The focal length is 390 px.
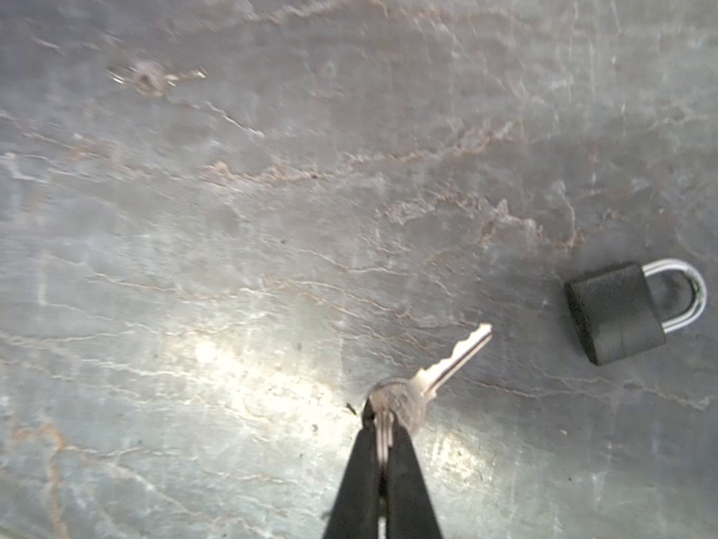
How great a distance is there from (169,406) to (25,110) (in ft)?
0.478

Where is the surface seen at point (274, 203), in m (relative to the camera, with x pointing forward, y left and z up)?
(0.172, 0.037, 0.028)

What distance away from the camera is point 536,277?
0.161 meters

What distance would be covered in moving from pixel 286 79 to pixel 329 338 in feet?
0.360

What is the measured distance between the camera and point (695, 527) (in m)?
0.159

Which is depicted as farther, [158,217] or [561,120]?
[158,217]

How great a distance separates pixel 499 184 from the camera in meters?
0.161

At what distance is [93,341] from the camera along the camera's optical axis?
7.28 inches

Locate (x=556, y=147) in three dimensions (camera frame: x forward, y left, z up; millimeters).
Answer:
(158, -85, 49)

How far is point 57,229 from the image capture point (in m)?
0.185

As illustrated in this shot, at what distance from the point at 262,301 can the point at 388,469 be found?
0.353 feet

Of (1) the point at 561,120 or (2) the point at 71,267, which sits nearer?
(1) the point at 561,120

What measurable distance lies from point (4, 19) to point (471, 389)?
0.270 metres

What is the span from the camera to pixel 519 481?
166 mm

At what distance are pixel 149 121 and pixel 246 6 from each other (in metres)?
0.067

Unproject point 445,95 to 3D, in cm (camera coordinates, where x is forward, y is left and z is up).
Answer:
(16.2, -3.8, 7.2)

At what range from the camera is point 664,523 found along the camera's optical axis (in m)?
0.160

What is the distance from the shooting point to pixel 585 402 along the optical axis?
162mm

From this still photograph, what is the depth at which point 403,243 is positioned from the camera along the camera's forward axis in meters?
0.167

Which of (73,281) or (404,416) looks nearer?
(404,416)

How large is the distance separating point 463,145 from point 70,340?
0.195 meters
